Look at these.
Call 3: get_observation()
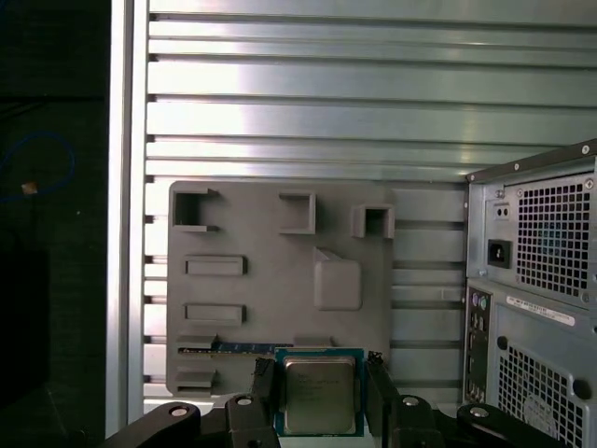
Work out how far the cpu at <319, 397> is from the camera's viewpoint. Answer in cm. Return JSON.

{"estimate_cm": 14.9}

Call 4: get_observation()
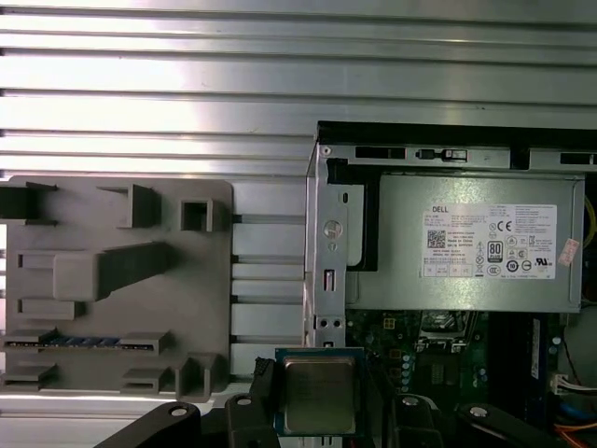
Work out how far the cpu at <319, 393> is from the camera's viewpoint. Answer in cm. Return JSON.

{"estimate_cm": 14.8}

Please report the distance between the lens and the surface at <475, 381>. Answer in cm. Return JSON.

{"estimate_cm": 35.1}

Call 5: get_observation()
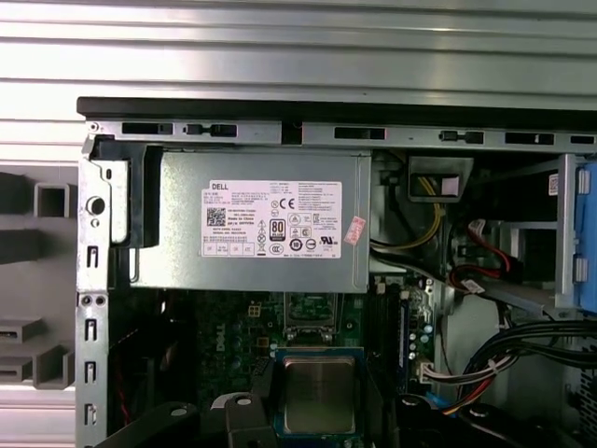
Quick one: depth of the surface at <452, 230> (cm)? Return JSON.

{"estimate_cm": 35.0}

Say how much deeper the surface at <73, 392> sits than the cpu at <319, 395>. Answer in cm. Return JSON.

{"estimate_cm": 21.2}

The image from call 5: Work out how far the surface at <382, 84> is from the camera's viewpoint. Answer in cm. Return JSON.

{"estimate_cm": 36.2}

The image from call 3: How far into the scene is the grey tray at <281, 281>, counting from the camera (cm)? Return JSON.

{"estimate_cm": 35.8}

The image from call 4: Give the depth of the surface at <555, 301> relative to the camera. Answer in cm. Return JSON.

{"estimate_cm": 20.9}

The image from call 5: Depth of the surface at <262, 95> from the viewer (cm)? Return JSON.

{"estimate_cm": 36.1}

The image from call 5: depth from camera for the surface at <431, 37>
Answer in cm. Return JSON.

{"estimate_cm": 36.2}

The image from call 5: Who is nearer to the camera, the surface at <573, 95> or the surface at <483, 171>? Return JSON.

{"estimate": "surface at <483, 171>"}

